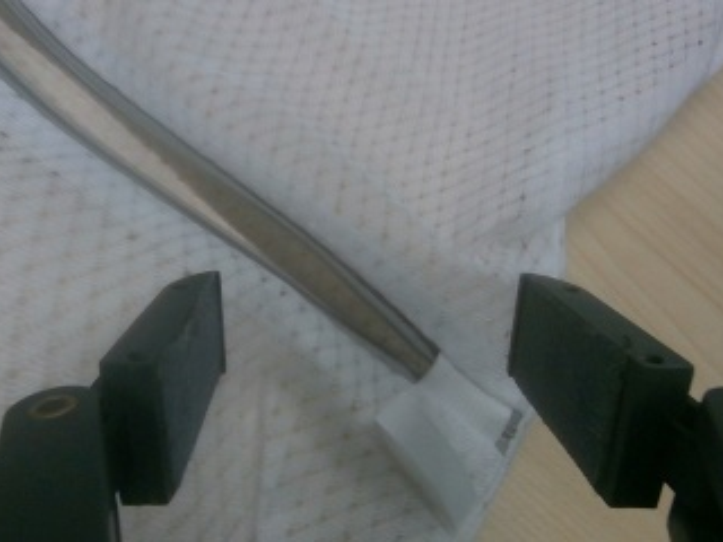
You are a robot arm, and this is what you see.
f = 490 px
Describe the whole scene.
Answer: A piece of white, mesh-textured fabric lies on a light wood-coloured surface. A long, shiny grey strip runs diagonally across it and ends at a pale tab near the fabric's edge. Dark gripper jaws reach in from the left and right sides.
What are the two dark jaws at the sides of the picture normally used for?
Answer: They are used for gripping and holding objects.
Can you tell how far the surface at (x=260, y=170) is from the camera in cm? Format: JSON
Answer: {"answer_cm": 15.2}
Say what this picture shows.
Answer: It shows a close-up of white mesh-like fabric with a long grey strip running across it, between two dark gripper jaws.
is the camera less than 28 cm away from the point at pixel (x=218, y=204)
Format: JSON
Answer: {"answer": true}
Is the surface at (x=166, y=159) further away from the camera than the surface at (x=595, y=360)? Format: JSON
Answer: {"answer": true}
